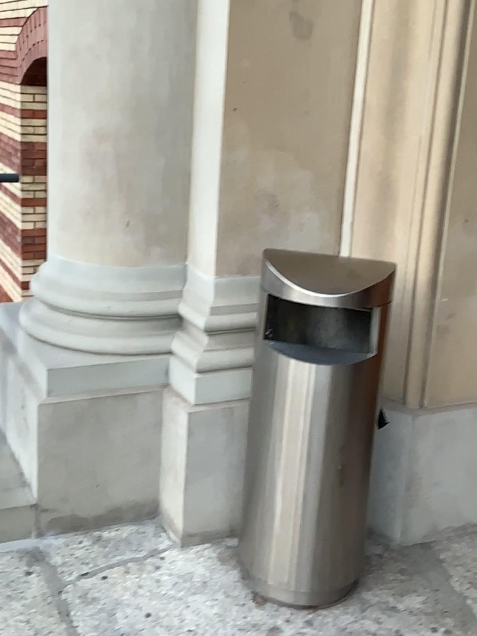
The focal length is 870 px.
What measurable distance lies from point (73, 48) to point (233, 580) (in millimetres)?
1808

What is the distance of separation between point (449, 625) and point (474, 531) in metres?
0.59

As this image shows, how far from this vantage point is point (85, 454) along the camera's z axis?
2971mm

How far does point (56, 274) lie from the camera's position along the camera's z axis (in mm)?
3090

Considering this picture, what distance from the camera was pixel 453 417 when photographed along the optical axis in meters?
3.04

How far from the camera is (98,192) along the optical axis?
115 inches

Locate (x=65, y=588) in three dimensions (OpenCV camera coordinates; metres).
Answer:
(-0.52, 0.81, 2.68)

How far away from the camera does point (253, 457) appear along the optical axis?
297cm

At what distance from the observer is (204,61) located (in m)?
2.81

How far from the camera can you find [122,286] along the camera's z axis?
300 centimetres

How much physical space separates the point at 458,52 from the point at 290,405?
120cm

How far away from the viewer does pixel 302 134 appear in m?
2.90

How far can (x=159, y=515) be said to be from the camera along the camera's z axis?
3.04 metres

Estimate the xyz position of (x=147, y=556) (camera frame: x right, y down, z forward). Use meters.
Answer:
(-0.30, 0.77, 2.87)

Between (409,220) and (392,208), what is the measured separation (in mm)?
73

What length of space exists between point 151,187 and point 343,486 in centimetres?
116

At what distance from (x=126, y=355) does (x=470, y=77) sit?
1.44 metres

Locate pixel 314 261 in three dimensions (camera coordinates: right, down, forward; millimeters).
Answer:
(217, -161, 2485)
